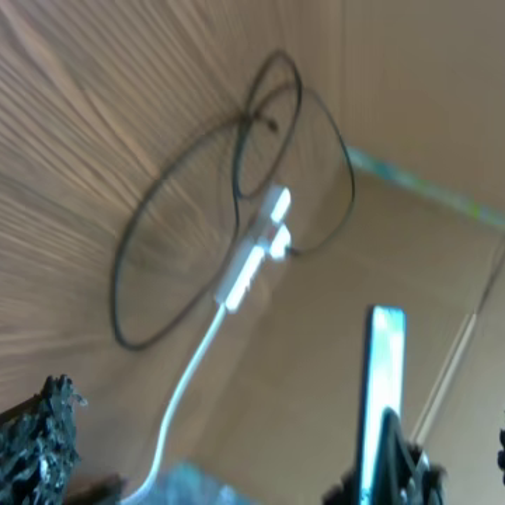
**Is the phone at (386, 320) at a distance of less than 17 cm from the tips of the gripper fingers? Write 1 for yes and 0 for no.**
0

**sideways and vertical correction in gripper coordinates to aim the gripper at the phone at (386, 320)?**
right: 7.6 cm and down: 14.6 cm

